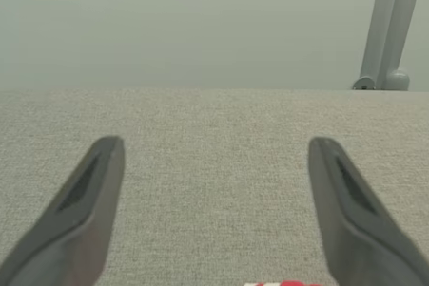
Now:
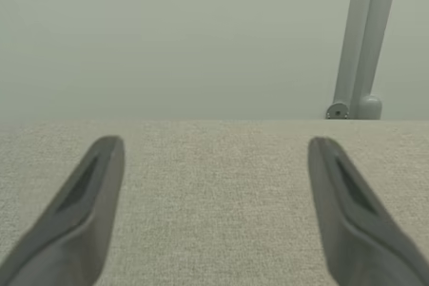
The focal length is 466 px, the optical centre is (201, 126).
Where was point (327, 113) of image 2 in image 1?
[354, 86]
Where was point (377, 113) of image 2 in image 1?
[405, 86]
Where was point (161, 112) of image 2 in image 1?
[186, 84]
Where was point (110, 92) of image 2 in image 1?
[136, 64]
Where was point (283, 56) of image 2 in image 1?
[311, 28]
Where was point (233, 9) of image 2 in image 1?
out of view
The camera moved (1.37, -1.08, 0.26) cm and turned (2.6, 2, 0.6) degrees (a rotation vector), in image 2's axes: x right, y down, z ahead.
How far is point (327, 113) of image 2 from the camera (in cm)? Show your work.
Same point in image 1: (354, 86)
Lens distortion: small
Without the rotation = (354, 86) rotated by (-2.6, -2, -0.6) degrees = (335, 106)
Shift in x = 335 − 327 = 8 px, too small to triangulate
Estimated depth ≈ 77.5 cm
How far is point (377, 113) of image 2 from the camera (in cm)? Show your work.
Same point in image 1: (405, 86)
Lens distortion: small
Without the rotation = (405, 86) rotated by (-2.6, -2, -0.6) degrees = (385, 106)
Shift in x = 385 − 377 = 8 px, too small to triangulate
Estimated depth ≈ 79.5 cm
